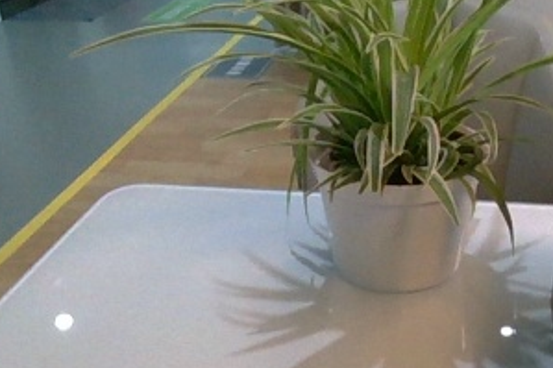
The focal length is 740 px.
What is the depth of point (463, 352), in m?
0.671
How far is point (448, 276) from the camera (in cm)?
76.8
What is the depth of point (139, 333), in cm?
69.3
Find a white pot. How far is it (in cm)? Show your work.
Pixel: (396, 241)
Endpoints: (331, 240), (462, 235)
Apparent size = √((462 - 331)² + (240 - 235)²) = 131 px
Actual size ≈ 13.0 cm
Distance = focal length · actual size / apparent size = 740 · 13.0 / 131 = 73.4 cm
